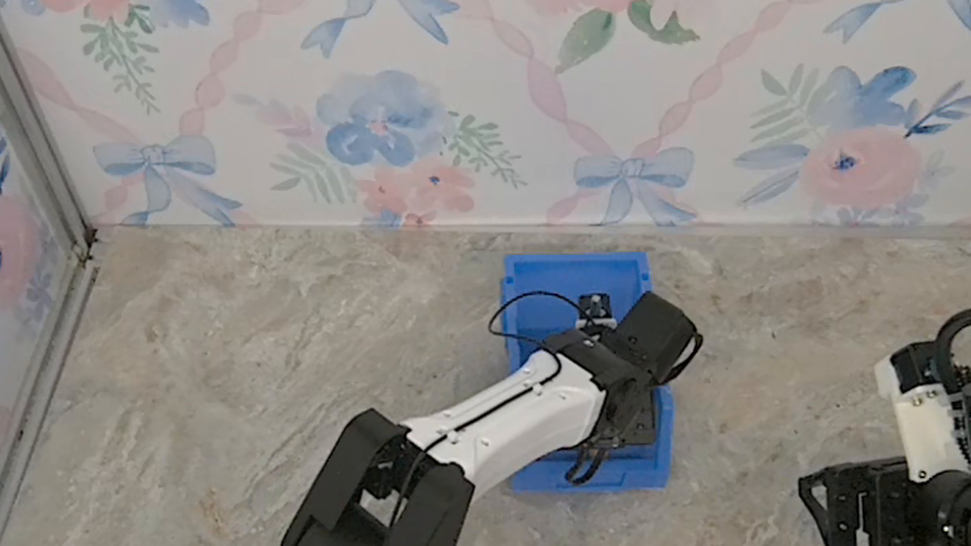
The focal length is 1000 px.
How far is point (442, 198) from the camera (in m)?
1.223
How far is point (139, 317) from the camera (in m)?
1.144
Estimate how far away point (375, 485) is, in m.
0.651
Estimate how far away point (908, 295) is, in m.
1.167
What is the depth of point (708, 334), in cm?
113.1
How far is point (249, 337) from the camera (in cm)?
112.8
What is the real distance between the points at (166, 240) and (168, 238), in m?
0.005
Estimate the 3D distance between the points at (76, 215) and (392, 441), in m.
0.775
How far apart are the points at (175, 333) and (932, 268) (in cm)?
89.1
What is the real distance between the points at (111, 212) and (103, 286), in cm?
11.5
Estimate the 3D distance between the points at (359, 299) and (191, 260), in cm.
21.7
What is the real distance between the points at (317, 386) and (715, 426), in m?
0.429
